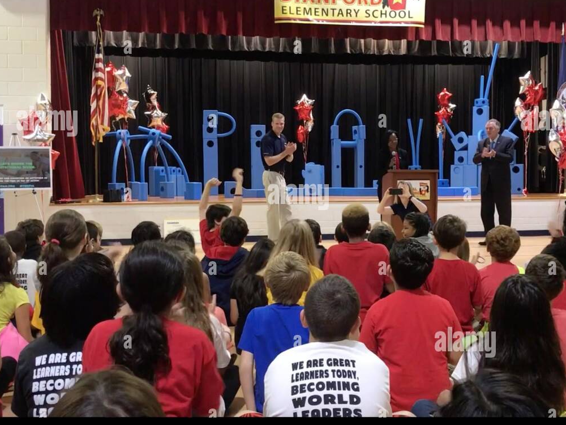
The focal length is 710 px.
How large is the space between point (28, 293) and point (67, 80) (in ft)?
17.5

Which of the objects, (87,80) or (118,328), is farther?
(87,80)

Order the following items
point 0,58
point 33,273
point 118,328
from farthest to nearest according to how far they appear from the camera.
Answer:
point 0,58 → point 33,273 → point 118,328

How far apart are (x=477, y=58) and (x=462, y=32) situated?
9.11 ft

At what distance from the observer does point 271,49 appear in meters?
10.1

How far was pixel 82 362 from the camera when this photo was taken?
1.93 metres

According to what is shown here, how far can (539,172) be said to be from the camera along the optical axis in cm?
1142

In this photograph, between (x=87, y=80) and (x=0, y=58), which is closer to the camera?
(x=0, y=58)

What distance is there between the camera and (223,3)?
866 cm

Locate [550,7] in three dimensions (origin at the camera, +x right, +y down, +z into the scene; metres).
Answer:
(3.56, -2.72, 9.40)

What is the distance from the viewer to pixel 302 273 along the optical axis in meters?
2.59

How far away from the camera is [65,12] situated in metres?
8.30

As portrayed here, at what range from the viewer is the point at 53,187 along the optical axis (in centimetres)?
846

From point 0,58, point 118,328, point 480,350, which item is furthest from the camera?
point 0,58

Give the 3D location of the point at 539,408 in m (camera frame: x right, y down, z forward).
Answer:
(0.46, 0.35, 1.26)

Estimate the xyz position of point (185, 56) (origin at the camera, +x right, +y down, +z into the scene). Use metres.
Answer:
(-1.53, -2.46, 11.28)

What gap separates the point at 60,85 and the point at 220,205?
4771 mm

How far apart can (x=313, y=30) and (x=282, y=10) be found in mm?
509

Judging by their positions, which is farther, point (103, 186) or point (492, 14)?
point (103, 186)

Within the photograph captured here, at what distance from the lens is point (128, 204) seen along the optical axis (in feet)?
28.1

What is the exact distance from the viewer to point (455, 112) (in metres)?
12.5

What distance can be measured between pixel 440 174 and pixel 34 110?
666 centimetres

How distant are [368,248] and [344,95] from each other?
29.7 ft
